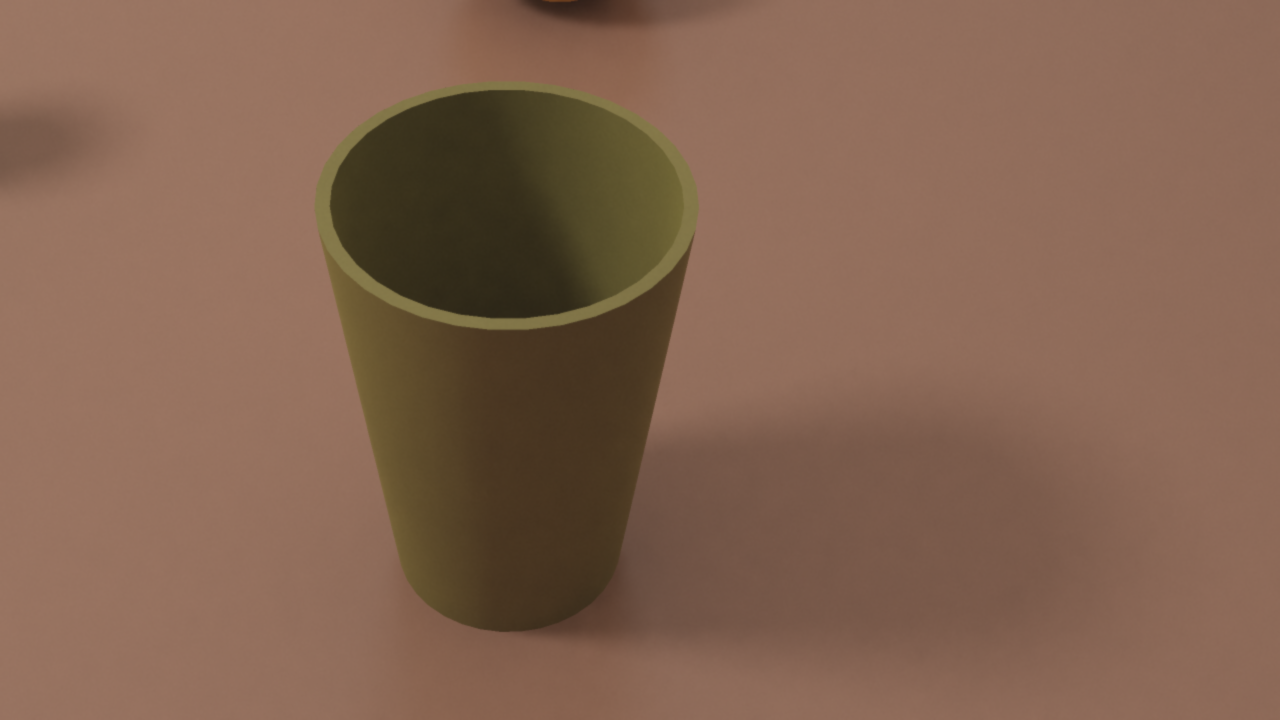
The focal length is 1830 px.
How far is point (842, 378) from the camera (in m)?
0.488
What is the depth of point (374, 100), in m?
0.564
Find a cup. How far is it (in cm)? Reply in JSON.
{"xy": [507, 399], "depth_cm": 35.6}
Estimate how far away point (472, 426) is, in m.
0.364
